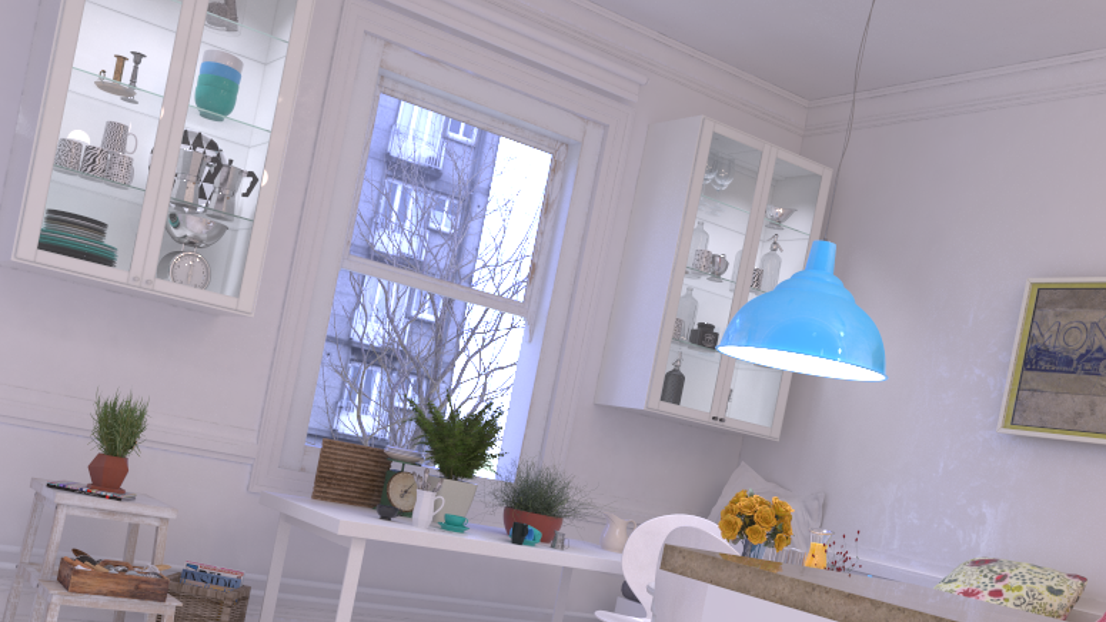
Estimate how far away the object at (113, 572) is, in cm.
407.4
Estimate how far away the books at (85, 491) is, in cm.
423.1
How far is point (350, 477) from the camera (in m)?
4.890
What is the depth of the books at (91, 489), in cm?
423.1
